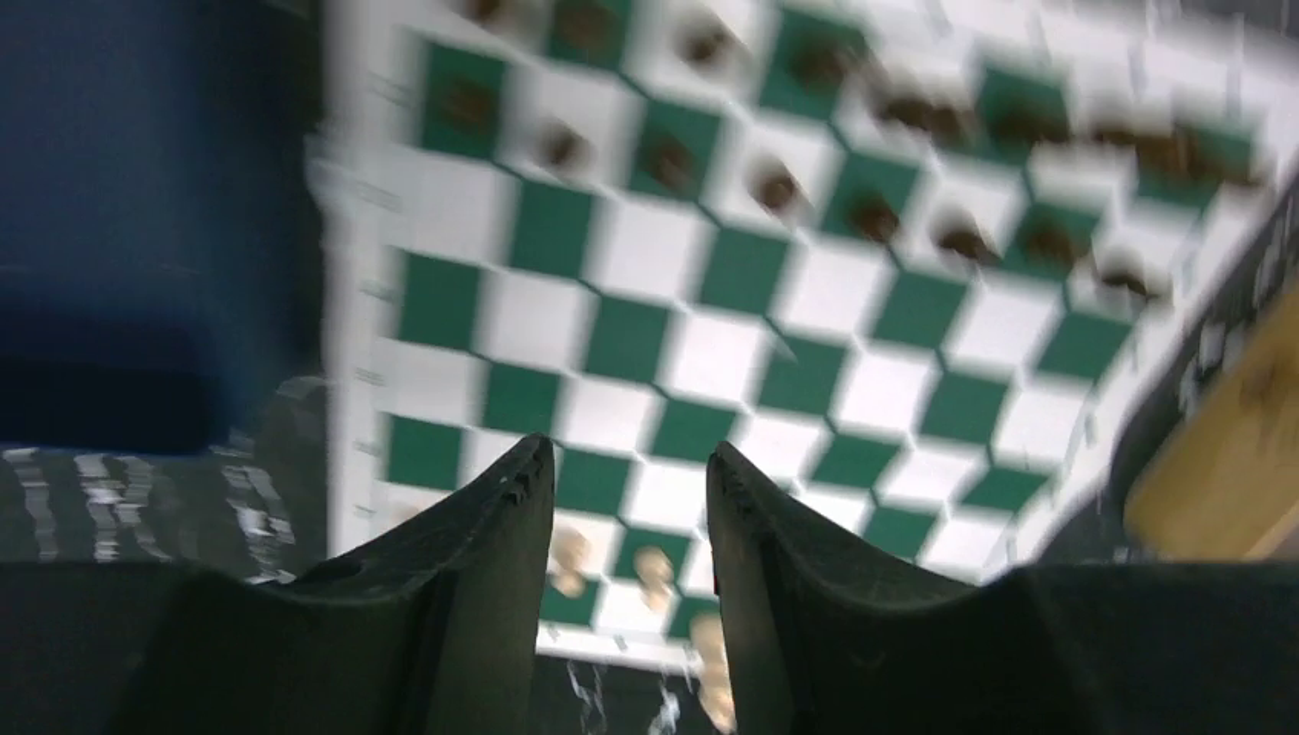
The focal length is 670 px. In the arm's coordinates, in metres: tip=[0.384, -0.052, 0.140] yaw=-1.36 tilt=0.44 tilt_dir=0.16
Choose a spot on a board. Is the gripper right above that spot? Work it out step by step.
Board: at (642, 317)
Where the gripper would land: (624, 292)
Offset right in the picture ≈ 0.007 m
Offset up in the picture ≈ -0.011 m
Picture right, in the arm's axes = (cos(yaw), sin(yaw)) = (cos(-1.36), sin(-1.36)) = (0.209, -0.978)
Picture up, in the arm's axes = (-sin(yaw), cos(yaw)) = (0.978, 0.209)
Move = offset right × picture right + offset up × picture up = 0.007 × (0.209, -0.978) + (-0.011) × (0.978, 0.209) = (-0.009, -0.009) m
New position = tip + move = (0.384, -0.052) + (-0.009, -0.009) = (0.375, -0.061) m
Distance to move = √((-0.009)² + (-0.009)²) = 0.013 m
Lined up (within 0.02 m)? 0.013 < 0.02, so yes
